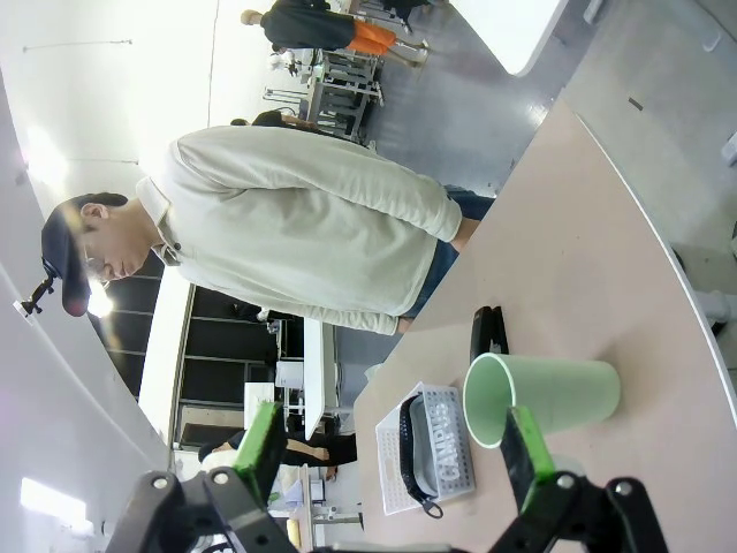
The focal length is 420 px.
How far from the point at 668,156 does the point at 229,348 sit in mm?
5587

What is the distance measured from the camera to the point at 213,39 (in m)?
3.764

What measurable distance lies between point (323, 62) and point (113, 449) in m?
4.652

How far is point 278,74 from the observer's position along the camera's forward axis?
4.301 meters

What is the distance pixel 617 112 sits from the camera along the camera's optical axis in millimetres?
1290

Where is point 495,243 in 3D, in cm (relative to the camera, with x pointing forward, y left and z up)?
(64.6, -20.4, 7.0)

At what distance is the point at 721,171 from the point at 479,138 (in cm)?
162.5

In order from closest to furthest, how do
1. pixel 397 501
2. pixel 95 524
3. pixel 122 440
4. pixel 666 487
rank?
pixel 666 487, pixel 397 501, pixel 95 524, pixel 122 440

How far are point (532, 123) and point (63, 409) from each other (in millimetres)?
3357

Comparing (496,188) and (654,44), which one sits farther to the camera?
(496,188)

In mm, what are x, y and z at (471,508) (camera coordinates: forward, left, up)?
(628, -175, -380)

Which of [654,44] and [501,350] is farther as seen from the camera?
[654,44]

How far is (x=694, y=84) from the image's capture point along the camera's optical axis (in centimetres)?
92.3

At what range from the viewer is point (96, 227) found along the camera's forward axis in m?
0.725

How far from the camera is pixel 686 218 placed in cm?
101.9

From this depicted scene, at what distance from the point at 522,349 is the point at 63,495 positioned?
306.9 cm

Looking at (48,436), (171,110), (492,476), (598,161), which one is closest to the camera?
(598,161)

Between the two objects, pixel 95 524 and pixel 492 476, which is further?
pixel 95 524

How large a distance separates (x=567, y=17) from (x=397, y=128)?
2.465 m

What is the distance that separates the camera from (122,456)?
129.72 inches

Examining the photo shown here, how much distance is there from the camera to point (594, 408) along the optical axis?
36.1cm

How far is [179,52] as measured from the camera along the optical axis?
3.746m

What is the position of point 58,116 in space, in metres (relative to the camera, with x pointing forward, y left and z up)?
(3.721, 3.775, 2.064)
